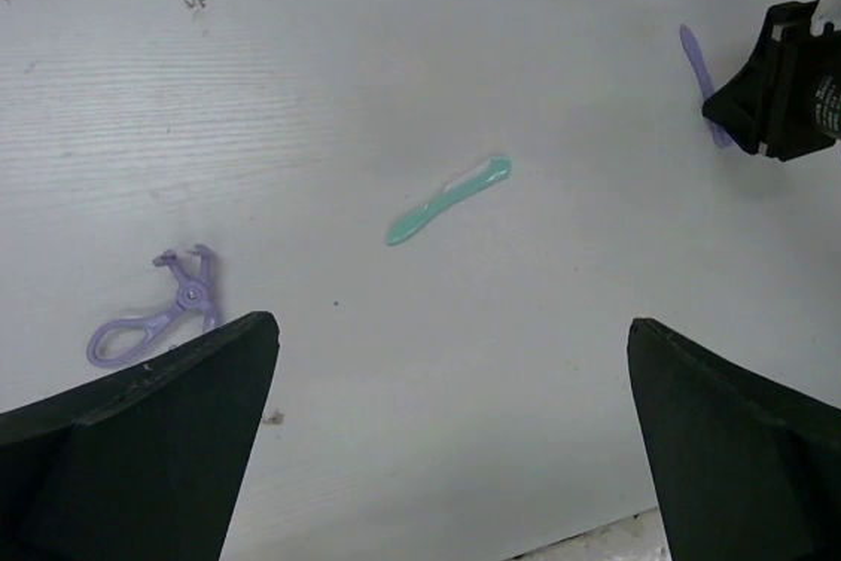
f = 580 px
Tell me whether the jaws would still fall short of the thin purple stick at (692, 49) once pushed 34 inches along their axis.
No

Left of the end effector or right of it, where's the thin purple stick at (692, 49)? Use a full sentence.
To reach the thin purple stick at (692, 49), the hand has to go right.

